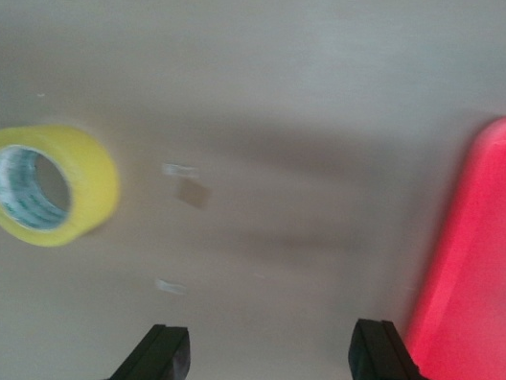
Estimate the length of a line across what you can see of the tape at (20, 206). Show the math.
Physical size ≈ 11.1 cm
Opposite edges: (53, 126), (53, 246)
Size in the image = 246 - 126 = 120 px
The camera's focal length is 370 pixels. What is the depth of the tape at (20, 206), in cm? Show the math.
Distance from the camera = focal length * physical size / size in the image = 370 * 11.1 / 120 = 34.2 cm
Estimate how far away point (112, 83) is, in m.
0.343
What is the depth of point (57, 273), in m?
0.414
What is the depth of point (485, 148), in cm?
29.4
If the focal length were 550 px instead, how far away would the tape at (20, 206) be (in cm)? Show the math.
Distance from the camera = focal length * physical size / size in the image = 550 * 11.1 / 120 = 50.9 cm
